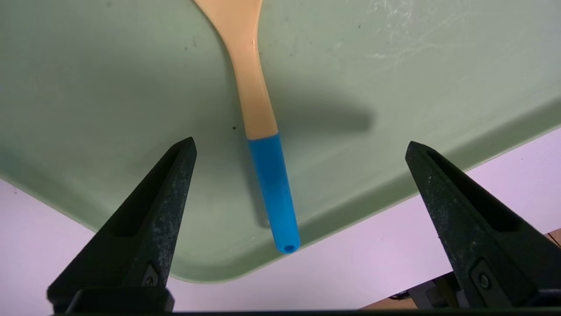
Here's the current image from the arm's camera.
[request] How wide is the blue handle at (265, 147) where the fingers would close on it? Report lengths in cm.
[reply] 1.3
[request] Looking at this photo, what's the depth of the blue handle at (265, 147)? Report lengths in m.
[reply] 0.121
